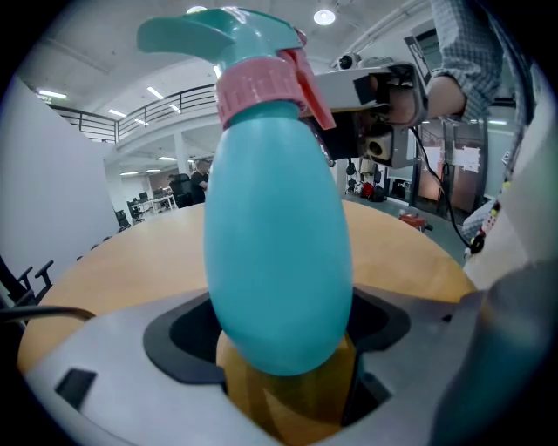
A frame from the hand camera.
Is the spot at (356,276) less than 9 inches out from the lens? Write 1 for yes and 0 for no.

1

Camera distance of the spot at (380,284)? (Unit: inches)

Roughly 4.9 inches

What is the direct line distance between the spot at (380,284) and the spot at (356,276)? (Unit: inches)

Roughly 1.2 inches

